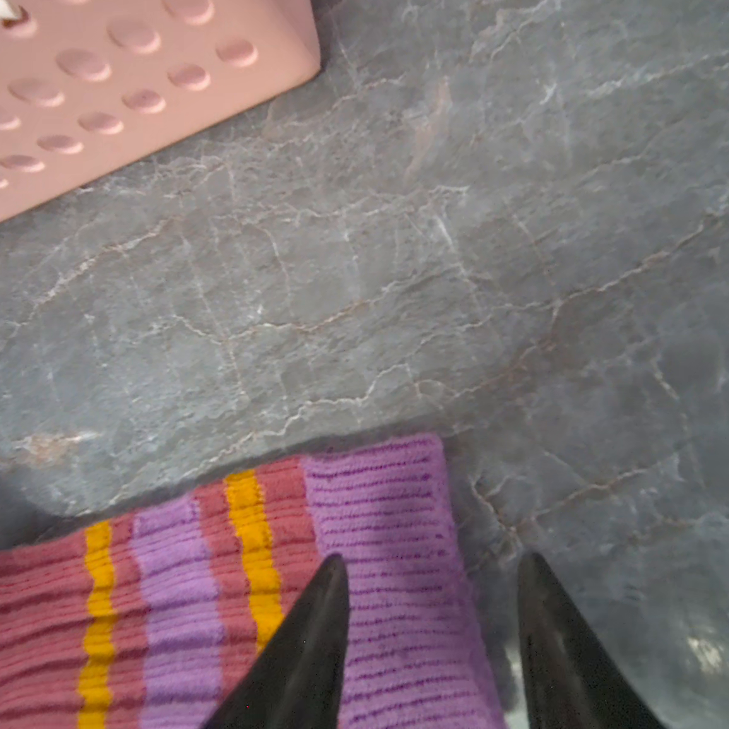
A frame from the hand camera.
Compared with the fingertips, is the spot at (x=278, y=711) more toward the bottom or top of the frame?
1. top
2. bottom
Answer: 2.
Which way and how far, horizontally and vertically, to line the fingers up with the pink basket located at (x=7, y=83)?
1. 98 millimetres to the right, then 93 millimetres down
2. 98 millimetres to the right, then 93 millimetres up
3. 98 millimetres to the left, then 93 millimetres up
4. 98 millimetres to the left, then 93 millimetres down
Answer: 3.
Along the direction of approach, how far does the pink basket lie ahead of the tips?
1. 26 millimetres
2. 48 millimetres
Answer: 2.
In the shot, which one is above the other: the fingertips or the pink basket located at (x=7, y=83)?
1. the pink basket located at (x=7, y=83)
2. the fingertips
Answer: 1.
